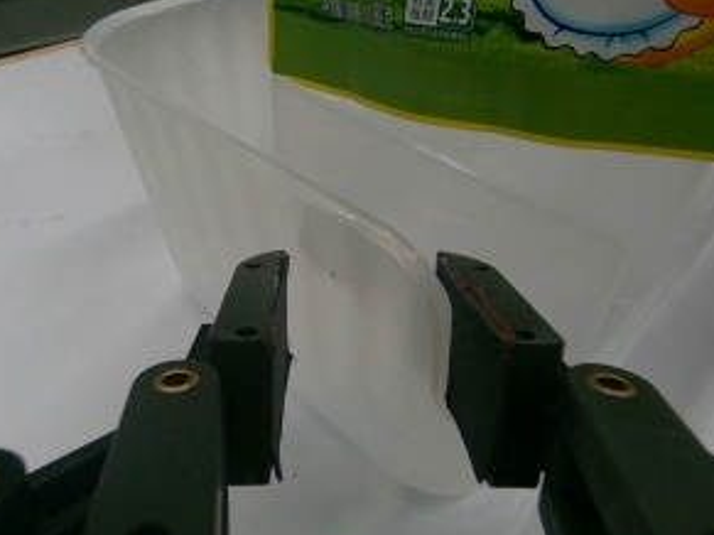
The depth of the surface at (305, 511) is 0.14 metres.
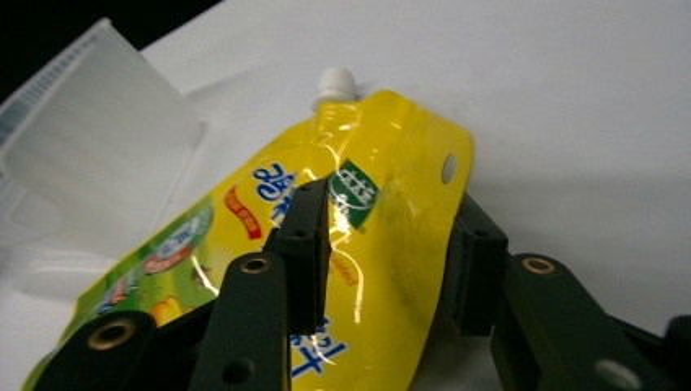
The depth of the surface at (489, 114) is 0.15 metres.
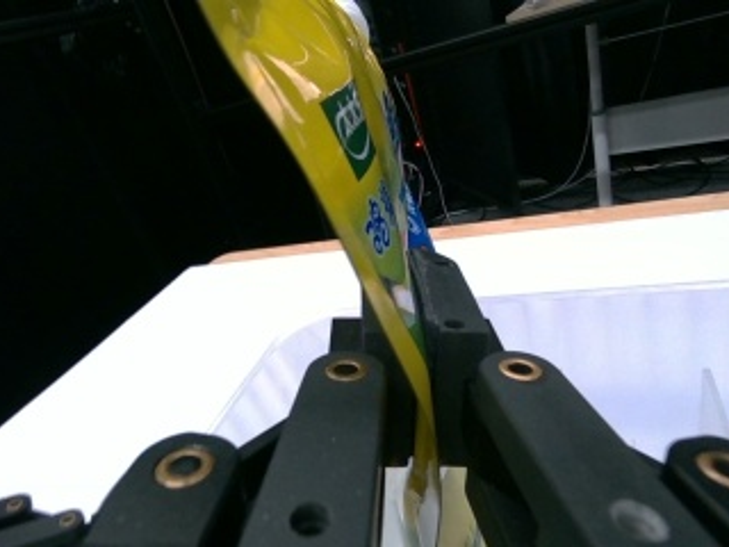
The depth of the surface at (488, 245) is 0.43 metres.
